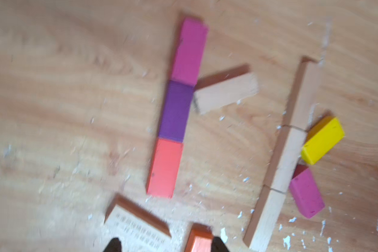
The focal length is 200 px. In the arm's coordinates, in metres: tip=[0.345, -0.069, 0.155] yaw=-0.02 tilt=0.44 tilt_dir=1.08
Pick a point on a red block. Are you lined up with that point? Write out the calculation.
Red block: at (165, 168)
Where the gripper would land: (139, 169)
Gap right in the image ~ 0.027 m
Gap up in the image ~ 0.004 m
Image right, in the arm's axes = (cos(yaw), sin(yaw)) = (cos(-0.02), sin(-0.02)) = (1.000, -0.020)
Image up, in the arm's axes = (-sin(yaw), cos(yaw)) = (0.020, 1.000)
Move = gap right * image right + gap up * image up = 0.027 * (1.000, -0.020) + 0.004 * (0.020, 1.000) = (0.027, 0.003) m
Goal = tip + move = (0.345, -0.069) + (0.027, 0.003) = (0.372, -0.066) m
Length of the move = sqrt(0.027**2 + 0.003**2) = 0.027 m
Lined up (within 0.02 m)? 0.027 >= 0.02, so no
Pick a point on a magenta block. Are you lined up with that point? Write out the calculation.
Magenta block: at (306, 193)
Where the gripper would land: (139, 169)
Gap right in the image ~ 0.208 m
Gap up in the image ~ -0.036 m
Image right, in the arm's axes = (cos(yaw), sin(yaw)) = (cos(-0.02), sin(-0.02)) = (1.000, -0.020)
Image up, in the arm's axes = (-sin(yaw), cos(yaw)) = (0.020, 1.000)
Move = gap right * image right + gap up * image up = 0.208 * (1.000, -0.020) + (-0.036) * (0.020, 1.000) = (0.207, -0.040) m
Goal = tip + move = (0.345, -0.069) + (0.207, -0.040) = (0.552, -0.109) m
Length of the move = sqrt(0.207**2 + (-0.040)**2) = 0.211 m
Lined up (within 0.02 m)? 0.211 >= 0.02, so no
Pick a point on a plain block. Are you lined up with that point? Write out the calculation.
Plain block: at (225, 92)
Where the gripper would land: (139, 169)
Gap right in the image ~ 0.094 m
Gap up in the image ~ 0.081 m
Image right, in the arm's axes = (cos(yaw), sin(yaw)) = (cos(-0.02), sin(-0.02)) = (1.000, -0.020)
Image up, in the arm's axes = (-sin(yaw), cos(yaw)) = (0.020, 1.000)
Move = gap right * image right + gap up * image up = 0.094 * (1.000, -0.020) + 0.081 * (0.020, 1.000) = (0.096, 0.079) m
Goal = tip + move = (0.345, -0.069) + (0.096, 0.079) = (0.441, 0.010) m
Length of the move = sqrt(0.096**2 + 0.079**2) = 0.124 m
Lined up (within 0.02 m)? 0.124 >= 0.02, so no
